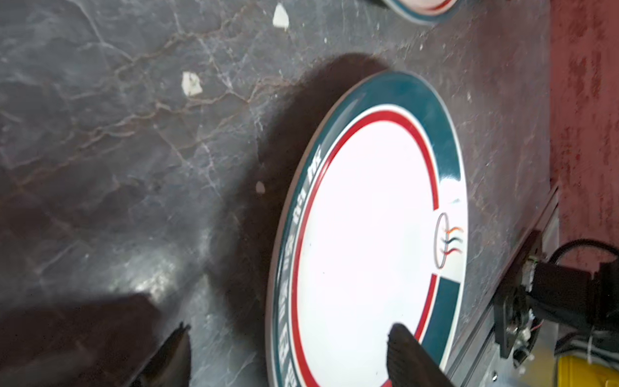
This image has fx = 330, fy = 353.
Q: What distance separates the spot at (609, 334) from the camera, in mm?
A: 354 millimeters, roughly.
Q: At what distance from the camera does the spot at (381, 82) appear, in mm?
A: About 148 millimeters.
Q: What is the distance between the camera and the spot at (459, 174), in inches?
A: About 9.4 inches from the camera.
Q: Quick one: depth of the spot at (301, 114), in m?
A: It's roughly 0.139 meters from the lens.
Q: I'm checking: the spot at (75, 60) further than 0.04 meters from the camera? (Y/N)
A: Y
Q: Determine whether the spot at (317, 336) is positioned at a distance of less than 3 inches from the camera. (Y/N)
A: N
